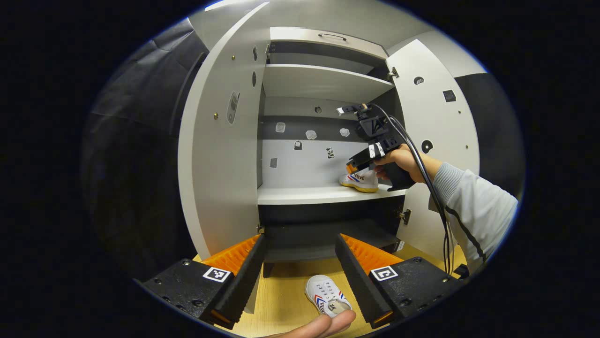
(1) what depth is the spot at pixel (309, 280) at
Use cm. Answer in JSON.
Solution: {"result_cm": 35.0}
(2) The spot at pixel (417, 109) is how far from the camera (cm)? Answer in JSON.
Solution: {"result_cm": 31.8}
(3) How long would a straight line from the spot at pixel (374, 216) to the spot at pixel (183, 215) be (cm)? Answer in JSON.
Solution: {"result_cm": 91.2}
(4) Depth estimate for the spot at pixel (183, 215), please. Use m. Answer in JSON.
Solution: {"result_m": 0.525}
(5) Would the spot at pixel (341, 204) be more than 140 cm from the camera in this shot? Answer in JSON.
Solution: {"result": false}
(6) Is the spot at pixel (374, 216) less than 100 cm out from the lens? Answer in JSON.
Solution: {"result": true}
